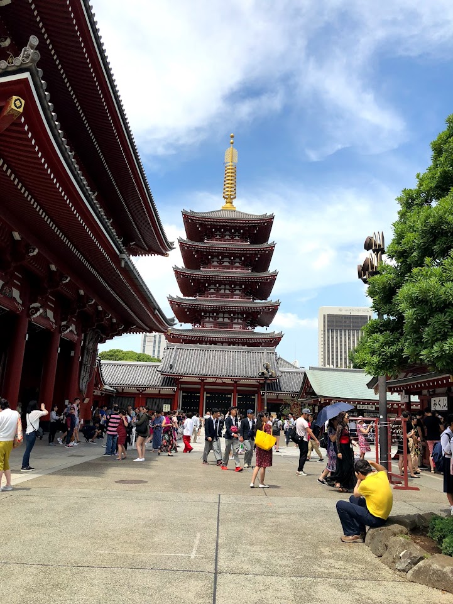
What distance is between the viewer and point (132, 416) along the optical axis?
22.6 meters

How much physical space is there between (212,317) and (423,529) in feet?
119

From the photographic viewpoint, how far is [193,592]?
160 inches

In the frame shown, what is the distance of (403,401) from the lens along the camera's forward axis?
58.4 ft

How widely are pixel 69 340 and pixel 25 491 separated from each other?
37.7 feet

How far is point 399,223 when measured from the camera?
6.84 metres

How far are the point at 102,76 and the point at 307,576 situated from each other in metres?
11.2

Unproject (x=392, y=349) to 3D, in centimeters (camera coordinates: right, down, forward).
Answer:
(222, 63, 633)

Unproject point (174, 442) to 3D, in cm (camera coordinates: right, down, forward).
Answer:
(-183, 491, 1656)

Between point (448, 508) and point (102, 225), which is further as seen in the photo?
point (102, 225)

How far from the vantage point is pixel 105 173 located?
1622 cm

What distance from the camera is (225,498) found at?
8.35 metres

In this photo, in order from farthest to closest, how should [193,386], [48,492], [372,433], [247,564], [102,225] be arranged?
[193,386]
[372,433]
[102,225]
[48,492]
[247,564]

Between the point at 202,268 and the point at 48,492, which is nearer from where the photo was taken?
the point at 48,492

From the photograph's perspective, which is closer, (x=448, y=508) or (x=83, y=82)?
(x=448, y=508)

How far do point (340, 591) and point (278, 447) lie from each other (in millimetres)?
17675

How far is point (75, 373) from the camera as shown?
19.8 meters

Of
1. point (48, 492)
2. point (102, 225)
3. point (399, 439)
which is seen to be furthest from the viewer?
point (399, 439)

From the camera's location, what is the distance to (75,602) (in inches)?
146

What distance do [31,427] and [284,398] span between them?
29.6 m

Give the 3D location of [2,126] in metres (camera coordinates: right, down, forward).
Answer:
(-3.32, -2.60, 7.00)

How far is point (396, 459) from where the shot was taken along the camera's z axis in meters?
17.7

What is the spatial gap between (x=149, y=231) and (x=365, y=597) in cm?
1850
